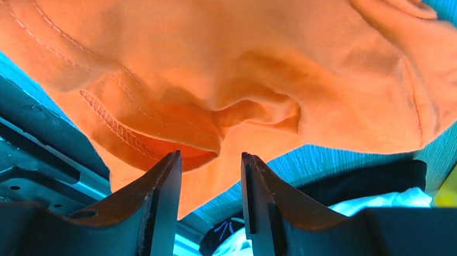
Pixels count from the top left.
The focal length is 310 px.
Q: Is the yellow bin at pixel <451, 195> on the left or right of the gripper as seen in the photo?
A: right
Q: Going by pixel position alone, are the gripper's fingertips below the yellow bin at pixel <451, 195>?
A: nope
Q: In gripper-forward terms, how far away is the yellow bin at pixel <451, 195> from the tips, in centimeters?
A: 9.2
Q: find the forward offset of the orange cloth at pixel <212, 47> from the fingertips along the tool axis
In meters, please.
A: 0.027
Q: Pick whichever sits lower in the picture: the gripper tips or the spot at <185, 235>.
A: the spot at <185, 235>
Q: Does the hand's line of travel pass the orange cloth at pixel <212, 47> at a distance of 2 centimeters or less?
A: nope
